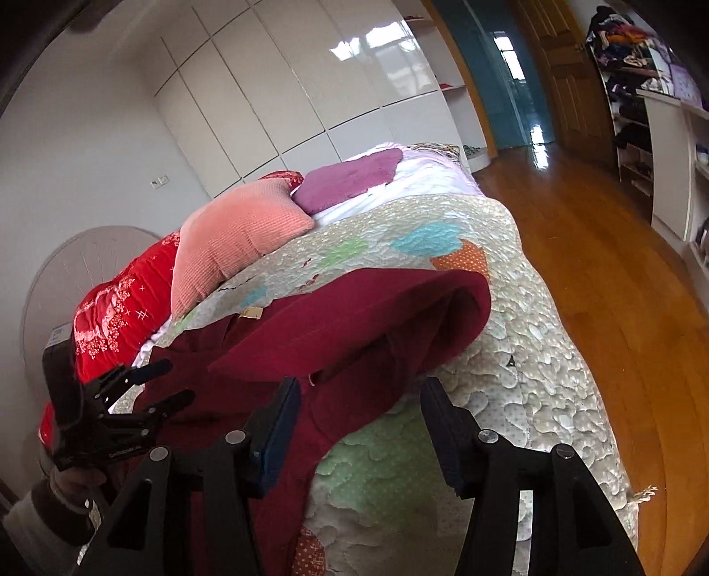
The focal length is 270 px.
depth margin the purple pillow @ (x=350, y=177) over the pink pillow @ (x=235, y=239): 14.9 centimetres
closest to lens, pixel (x=202, y=380) or the wardrobe wall @ (x=288, y=89): pixel (x=202, y=380)
pixel (x=231, y=127) observed depth: 162.6 centimetres
distance from camera to pixel (x=310, y=134): 163.7 centimetres
pixel (x=379, y=456) distance to camera: 16.1 centimetres
pixel (x=541, y=228) minus pixel (x=309, y=231) depth: 49.9 centimetres
